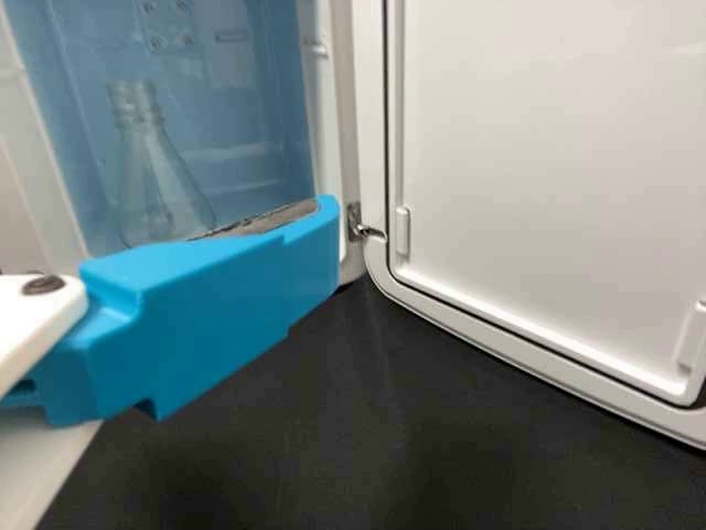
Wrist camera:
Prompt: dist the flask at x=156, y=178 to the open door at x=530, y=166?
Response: 311 millimetres

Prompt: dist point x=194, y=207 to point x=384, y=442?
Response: 291 millimetres

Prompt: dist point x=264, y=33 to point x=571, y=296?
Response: 386 millimetres

